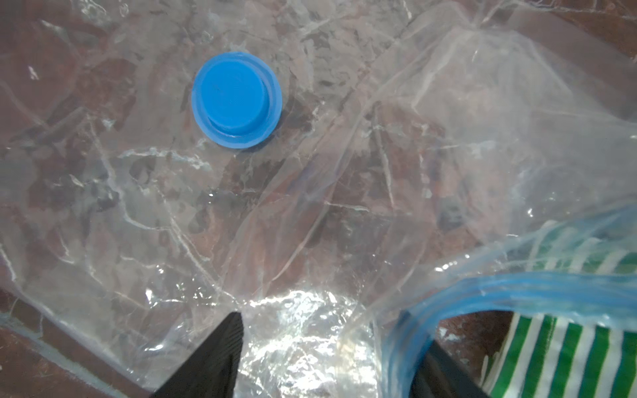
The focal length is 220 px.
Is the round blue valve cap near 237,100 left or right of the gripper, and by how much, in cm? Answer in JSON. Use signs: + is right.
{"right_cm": -4.4}
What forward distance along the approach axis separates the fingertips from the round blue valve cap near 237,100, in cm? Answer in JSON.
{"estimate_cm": 7.1}
